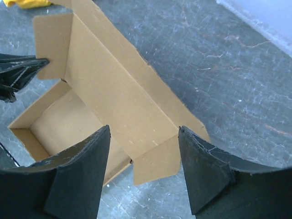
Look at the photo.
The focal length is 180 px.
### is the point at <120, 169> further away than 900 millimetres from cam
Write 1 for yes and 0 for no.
0

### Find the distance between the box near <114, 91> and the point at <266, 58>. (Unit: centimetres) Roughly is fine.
About 39 centimetres apart.

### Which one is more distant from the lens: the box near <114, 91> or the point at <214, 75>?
Probably the point at <214, 75>.

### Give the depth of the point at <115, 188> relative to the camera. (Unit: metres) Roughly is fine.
It's roughly 0.46 metres from the lens.

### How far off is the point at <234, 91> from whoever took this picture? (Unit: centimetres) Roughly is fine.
Its depth is about 44 centimetres.

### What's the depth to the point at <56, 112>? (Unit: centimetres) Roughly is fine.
That's 48 centimetres.

